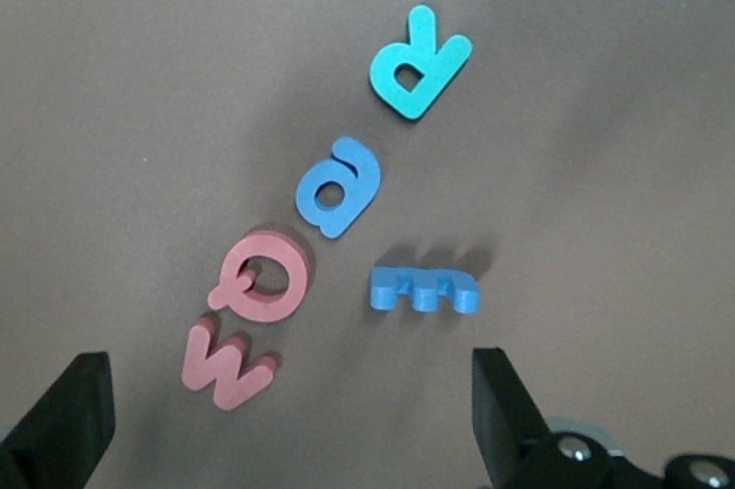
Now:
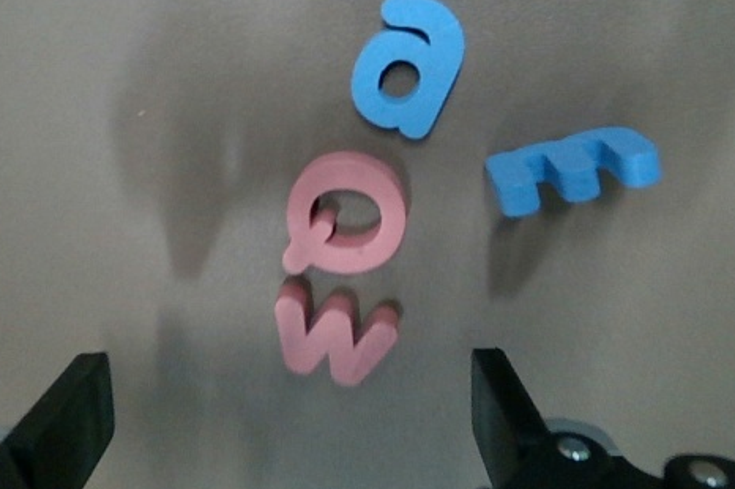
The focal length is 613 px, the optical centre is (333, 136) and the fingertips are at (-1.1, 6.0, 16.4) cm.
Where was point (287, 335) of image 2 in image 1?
[191, 356]
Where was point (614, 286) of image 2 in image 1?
[436, 387]
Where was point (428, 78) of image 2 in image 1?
[349, 199]
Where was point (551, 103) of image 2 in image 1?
[426, 242]
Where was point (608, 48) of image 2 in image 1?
[471, 217]
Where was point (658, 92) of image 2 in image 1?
[496, 256]
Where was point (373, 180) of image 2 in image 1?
[290, 258]
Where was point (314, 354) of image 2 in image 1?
[206, 376]
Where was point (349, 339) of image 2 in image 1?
[235, 373]
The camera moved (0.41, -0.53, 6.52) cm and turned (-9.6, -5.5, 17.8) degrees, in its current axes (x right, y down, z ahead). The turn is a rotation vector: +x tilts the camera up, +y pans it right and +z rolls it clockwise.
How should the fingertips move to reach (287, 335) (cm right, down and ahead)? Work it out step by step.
In image 1: (191, 356)
Lens distortion: small
With the camera's turn undone = (191, 356) rotated by (9.6, 5.5, -17.8) degrees = (310, 267)
Disparity in y = 267 − 335 = -68 px
Pixels from centre = 267 − 136 = 131 px
Depth = (focal length × move down − pixels from centre × move ahead) ÷ disparity = (613 × (-0.53) − 131 × 6.52) ÷ (-68) = (-324.89 − 854.12) ÷ (-68) = -1179.01 ÷ (-68) = 17.3 cm
Right of the camera = (x − centre x) × depth ÷ focal length = (287 − 333) × 17.3 ÷ 613 = -1.3 cm
Down from the camera = (y − centre y) × depth ÷ focal length = (335 − 136) × 17.3 ÷ 613 = 5.6 cm
Offset = (right, down, depth) − fingertips = (-1.3, 5.6, 17.3) − (-1.1, 6.0, 16.4) = (-0.2, -0.4, 0.9) cm
If I closed now, would that point be between the fingertips? maybe
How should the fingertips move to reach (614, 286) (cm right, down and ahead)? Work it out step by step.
In image 1: (436, 387)
Lens distortion: small
With the camera's turn undone = (436, 387) rotated by (9.6, 5.5, -17.8) degrees = (546, 229)
Disparity in x = 546 − 614 = -68 px
Pixels from centre = 546 − 333 = 213 px
Depth = (focal length × move right − pixels from centre × move ahead) ÷ disparity = (613 × 0.41 − 213 × 6.52) ÷ (-68) = (251.33 − 1388.76) ÷ (-68) = -1137.43 ÷ (-68) = 16.7 cm
Right of the camera = (x − centre x) × depth ÷ focal length = (614 − 333) × 16.7 ÷ 613 = 7.7 cm
Down from the camera = (y − centre y) × depth ÷ focal length = (286 − 136) × 16.7 ÷ 613 = 4.1 cm
Offset = (right, down, depth) − fingertips = (7.7, 4.1, 16.7) − (-1.1, 6.0, 16.4) = (8.8, -1.9, 0.3) cm
If I closed now, would that point be between the fingertips? no
